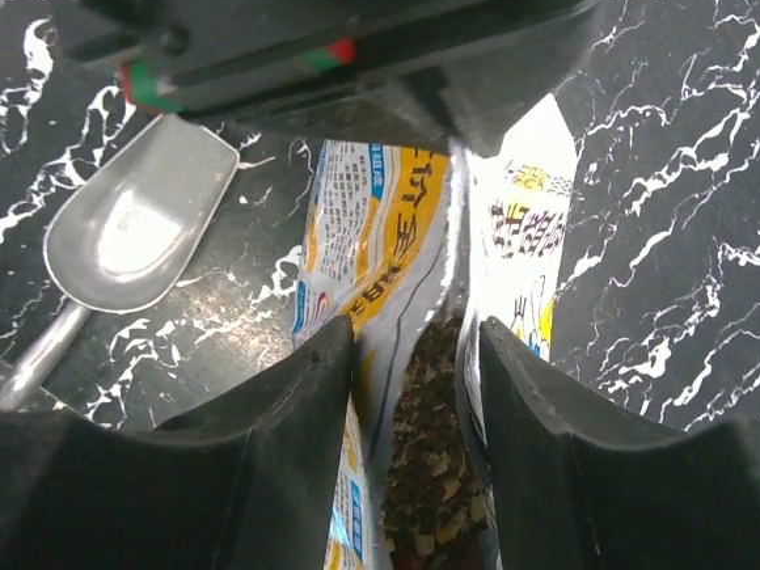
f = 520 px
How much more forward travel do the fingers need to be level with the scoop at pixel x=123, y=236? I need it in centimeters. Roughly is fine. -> 16 cm
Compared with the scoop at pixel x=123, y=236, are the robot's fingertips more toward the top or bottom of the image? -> bottom
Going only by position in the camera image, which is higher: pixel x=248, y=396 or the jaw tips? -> the jaw tips
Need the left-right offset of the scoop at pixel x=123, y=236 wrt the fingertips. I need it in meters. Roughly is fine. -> left: 0.21 m
